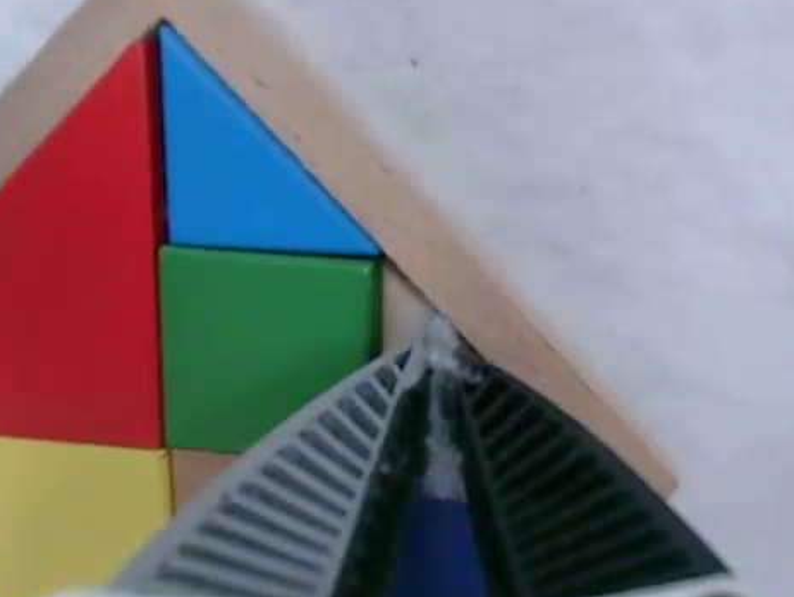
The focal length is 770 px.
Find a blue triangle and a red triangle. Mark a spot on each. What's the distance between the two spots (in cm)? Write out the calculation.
Blue triangle: pixel (241, 183), depth: about 12.0 cm
Red triangle: pixel (50, 281), depth: about 12.7 cm
Gap in the image plane: about 3.6 cm
Depth gap = 12.7 - 12.0 = 0.7 cm
Distance = sqrt(gap in the image plane^2 + depth gap^2) = sqrt(3.6^2 + 0.7^2) = 3.7 cm
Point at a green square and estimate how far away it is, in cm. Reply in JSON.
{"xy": [265, 350], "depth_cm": 12.5}
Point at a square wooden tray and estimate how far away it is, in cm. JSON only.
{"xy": [275, 88], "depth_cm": 11.8}
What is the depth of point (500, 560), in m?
0.090
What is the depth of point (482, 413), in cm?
11.4
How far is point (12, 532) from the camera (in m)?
0.138
